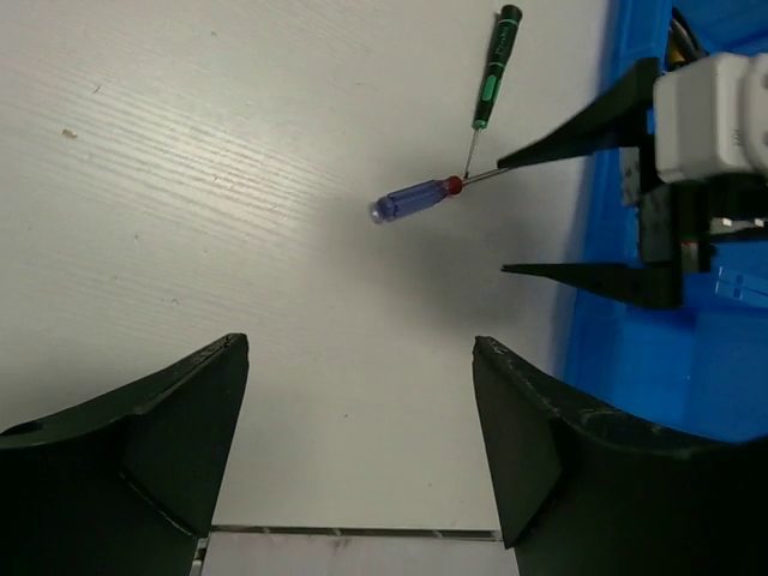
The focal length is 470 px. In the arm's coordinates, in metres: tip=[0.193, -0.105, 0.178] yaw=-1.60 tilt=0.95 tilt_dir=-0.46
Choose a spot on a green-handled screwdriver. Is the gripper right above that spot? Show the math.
Green-handled screwdriver: pixel (495, 66)
Spot straight below the gripper: (232, 307)
Gap right in the image ~ 0.199 m
Gap up in the image ~ 0.184 m
Image right, in the arm's axes = (cos(yaw), sin(yaw)) = (cos(-1.60), sin(-1.60)) = (-0.029, -1.000)
Image up, in the arm's axes = (-sin(yaw), cos(yaw)) = (1.000, -0.029)
Move = gap right * image right + gap up * image up = 0.199 * (-0.029, -1.000) + 0.184 * (1.000, -0.029) = (0.178, -0.204) m
New position = tip + move = (0.193, -0.105) + (0.178, -0.204) = (0.371, -0.309) m
Distance to move = sqrt(0.178**2 + (-0.204)**2) = 0.271 m
Lined up (within 0.02 m)? 0.271 >= 0.02, so no
